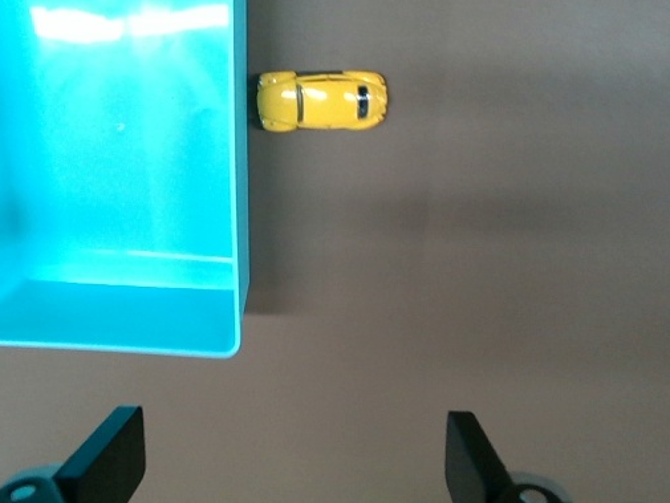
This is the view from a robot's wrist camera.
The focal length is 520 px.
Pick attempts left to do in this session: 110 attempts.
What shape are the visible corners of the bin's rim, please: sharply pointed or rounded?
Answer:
Rounded
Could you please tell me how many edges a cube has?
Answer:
A cube has twelve edges.
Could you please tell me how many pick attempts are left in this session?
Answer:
110 attempts
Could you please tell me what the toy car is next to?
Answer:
The toy car is next to a blue bin.
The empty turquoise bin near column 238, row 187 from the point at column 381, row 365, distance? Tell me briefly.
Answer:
Somewhere around 25.2cm.
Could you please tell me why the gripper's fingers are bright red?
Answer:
The gripper's fingers are actually black, not bright red.
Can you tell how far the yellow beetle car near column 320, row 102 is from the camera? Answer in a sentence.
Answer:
Its depth is about 40.8cm.
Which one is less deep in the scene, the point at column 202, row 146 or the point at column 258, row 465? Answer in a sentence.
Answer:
The closer one is the point at column 202, row 146.
